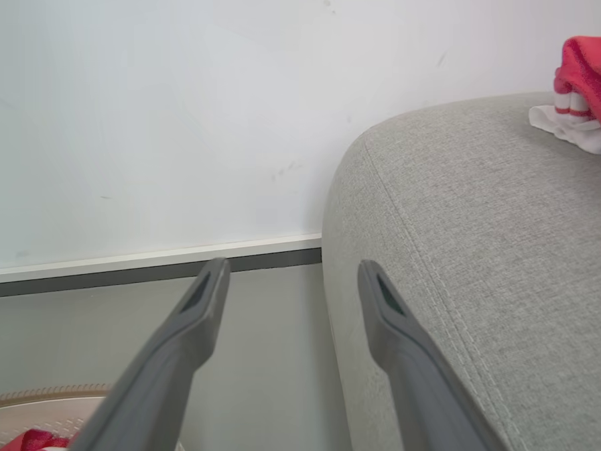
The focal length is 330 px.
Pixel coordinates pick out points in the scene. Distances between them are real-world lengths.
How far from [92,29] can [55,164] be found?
0.205 metres

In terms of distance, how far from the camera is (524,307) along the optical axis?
0.479ft

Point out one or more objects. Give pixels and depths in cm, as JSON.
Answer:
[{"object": "seat", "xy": [506, 249], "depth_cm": 17.0}, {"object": "baseboard", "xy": [104, 270], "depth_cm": 58.9}]

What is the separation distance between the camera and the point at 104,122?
44.6 cm

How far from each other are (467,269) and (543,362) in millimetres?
57

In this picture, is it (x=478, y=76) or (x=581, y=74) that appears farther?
(x=478, y=76)

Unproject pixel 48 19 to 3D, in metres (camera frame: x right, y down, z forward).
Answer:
(-0.291, -0.238, 0.371)

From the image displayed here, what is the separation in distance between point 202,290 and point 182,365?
0.023 m

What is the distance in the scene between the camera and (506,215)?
0.612ft

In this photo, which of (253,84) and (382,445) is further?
(253,84)

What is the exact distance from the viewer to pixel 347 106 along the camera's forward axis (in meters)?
0.466

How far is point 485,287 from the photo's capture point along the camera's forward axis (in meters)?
0.161

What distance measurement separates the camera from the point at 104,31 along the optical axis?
1.262 ft

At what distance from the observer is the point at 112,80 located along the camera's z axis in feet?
1.368

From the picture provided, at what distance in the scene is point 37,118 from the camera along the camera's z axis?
434 millimetres

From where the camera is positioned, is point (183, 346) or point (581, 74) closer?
point (183, 346)

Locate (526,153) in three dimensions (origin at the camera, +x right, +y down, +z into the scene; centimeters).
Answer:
(15.3, -4.9, 22.2)
